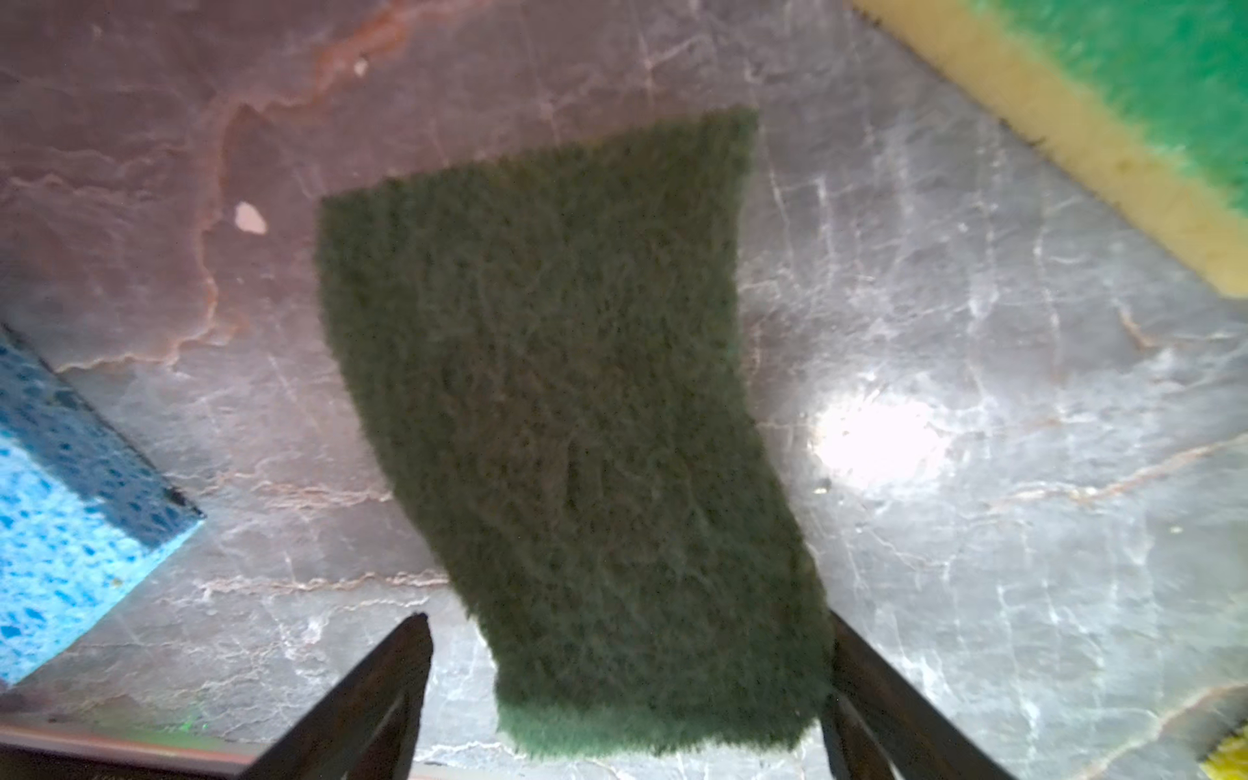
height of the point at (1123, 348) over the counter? 0 centimeters.
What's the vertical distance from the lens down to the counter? 9 centimeters.
